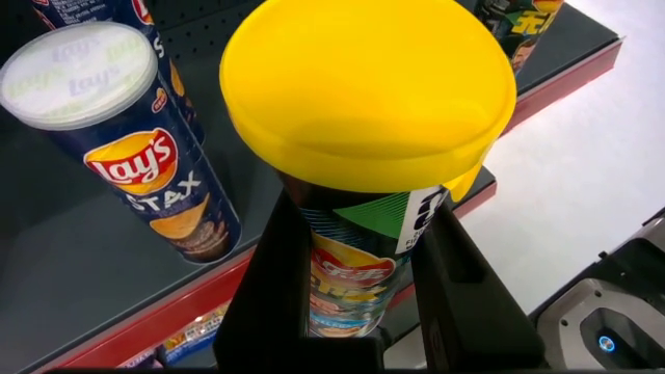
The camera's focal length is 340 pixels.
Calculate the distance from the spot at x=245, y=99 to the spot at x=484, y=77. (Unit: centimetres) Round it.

approx. 5 cm

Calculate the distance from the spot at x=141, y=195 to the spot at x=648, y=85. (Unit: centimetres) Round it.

approx. 245 cm

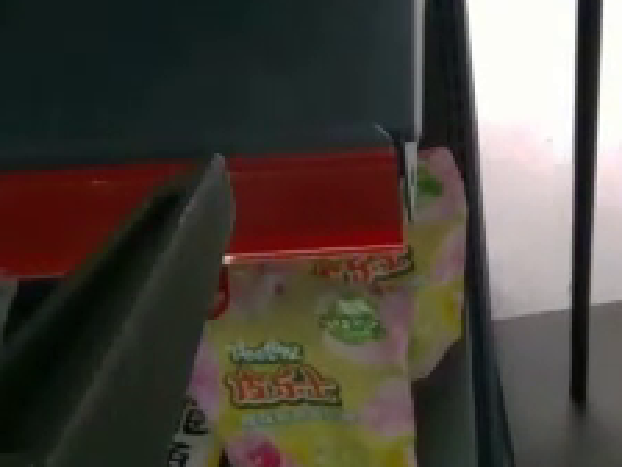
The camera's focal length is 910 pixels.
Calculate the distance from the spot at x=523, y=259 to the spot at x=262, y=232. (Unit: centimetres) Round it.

approx. 114 cm

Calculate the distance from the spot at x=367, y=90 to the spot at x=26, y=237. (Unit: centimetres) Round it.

approx. 13 cm

